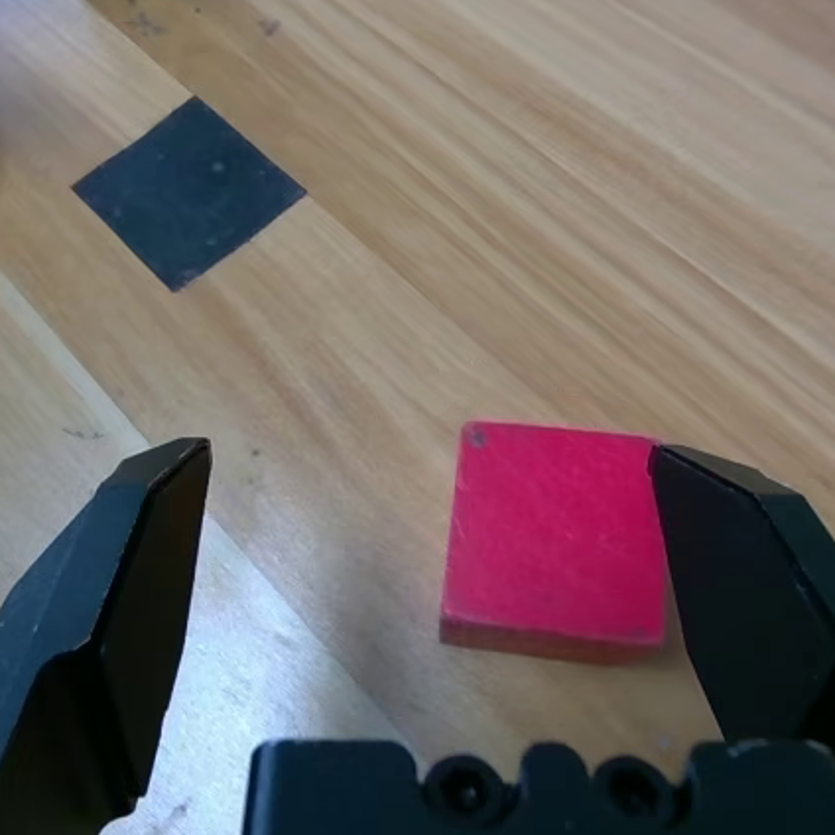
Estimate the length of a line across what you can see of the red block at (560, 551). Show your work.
Actual span ≈ 4.8 cm
Edges: (550, 656), (573, 429)
Span in the image = sqrt((573 - 550)^2 + (656 - 429)^2) = 228 px
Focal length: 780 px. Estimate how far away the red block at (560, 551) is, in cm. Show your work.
Distance from the camera = focal length * actual span / span in the image = 780 * 4.8 / 228 = 16.4 cm
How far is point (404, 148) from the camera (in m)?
0.23
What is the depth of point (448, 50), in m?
0.24
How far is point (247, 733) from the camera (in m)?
0.17
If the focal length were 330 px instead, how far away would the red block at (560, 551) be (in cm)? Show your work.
Distance from the camera = focal length * actual span / span in the image = 330 * 4.8 / 228 = 6.9 cm
